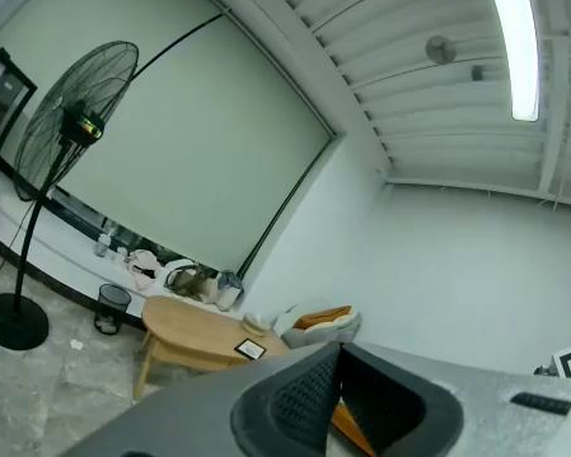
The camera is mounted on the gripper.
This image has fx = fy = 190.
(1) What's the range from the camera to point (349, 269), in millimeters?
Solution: Approximately 2213 mm.
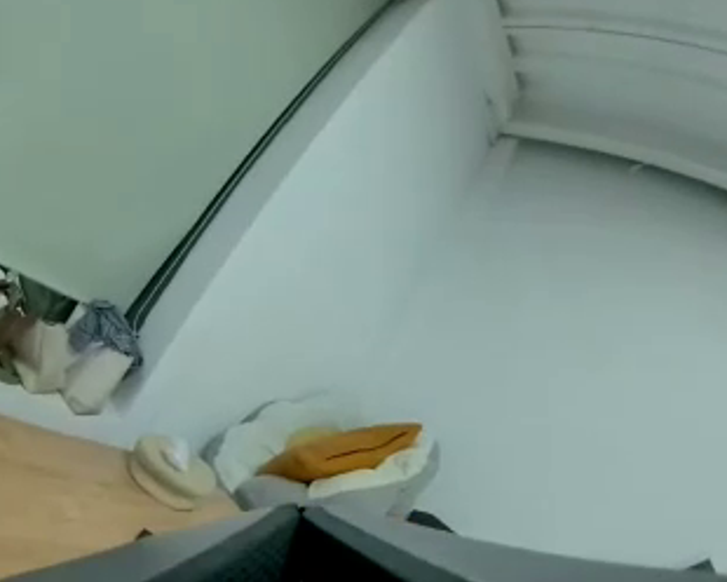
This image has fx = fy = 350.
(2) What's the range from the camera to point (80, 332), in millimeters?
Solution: Approximately 880 mm.
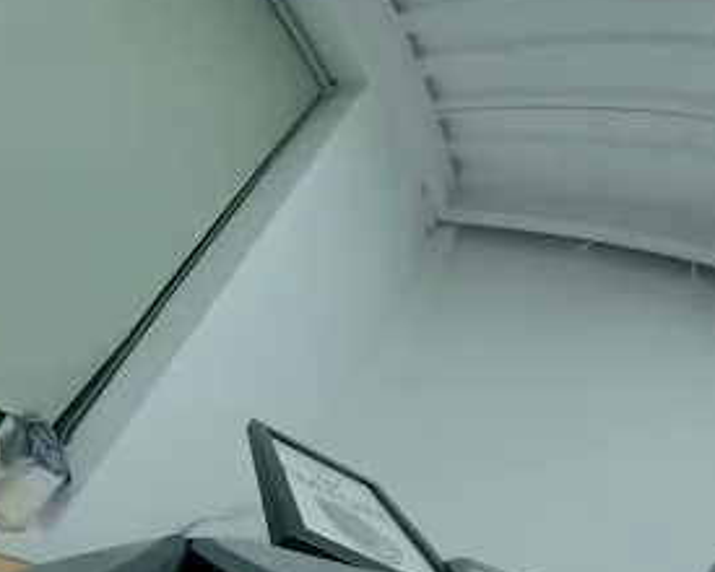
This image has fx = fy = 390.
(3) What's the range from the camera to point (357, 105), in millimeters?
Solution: Approximately 1733 mm.
